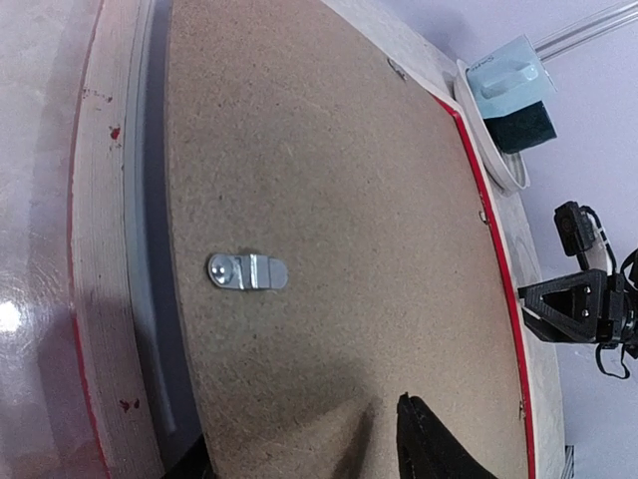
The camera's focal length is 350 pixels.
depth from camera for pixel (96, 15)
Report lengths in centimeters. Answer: 10.7 cm
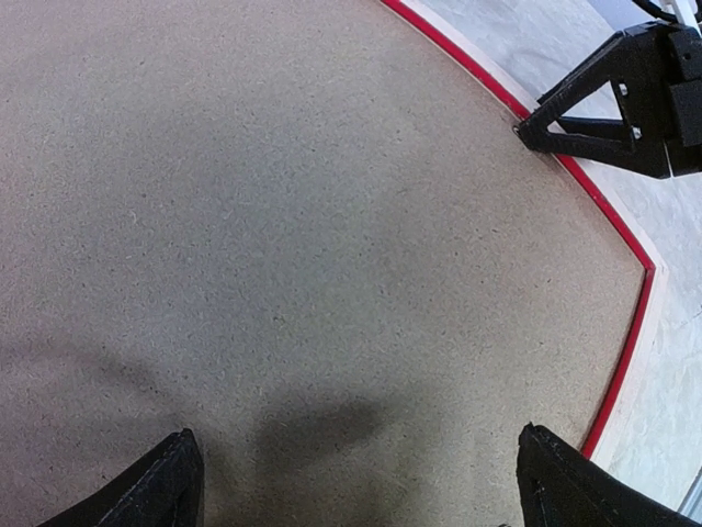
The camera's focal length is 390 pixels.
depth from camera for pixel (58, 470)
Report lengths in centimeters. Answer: 8.5 cm
